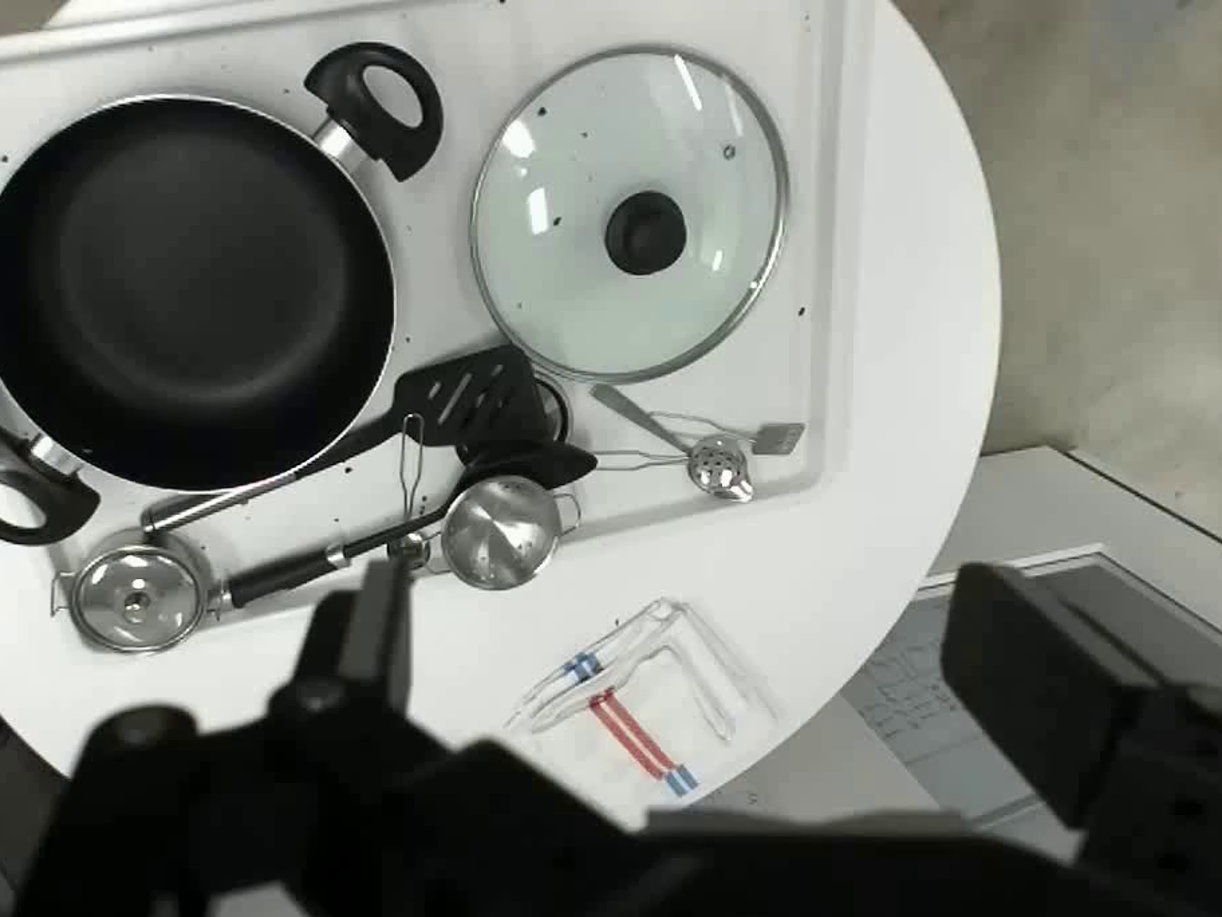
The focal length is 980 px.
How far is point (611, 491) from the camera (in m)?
0.862
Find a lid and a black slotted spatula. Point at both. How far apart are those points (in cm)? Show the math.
Lid: at (579, 287), depth ~ 76.2 cm
Black slotted spatula: at (469, 397), depth ~ 75.9 cm
Gap across the image ~ 12.1 cm
Depth gap = 76.2 - 75.9 = 0.3 cm
Distance = sqrt(gap across the image**2 + depth gap**2) = sqrt(12.1**2 + 0.3**2) = 12.1 cm
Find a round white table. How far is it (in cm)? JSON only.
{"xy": [926, 295], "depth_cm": 83.4}
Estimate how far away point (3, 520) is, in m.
0.646
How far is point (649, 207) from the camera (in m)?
0.714
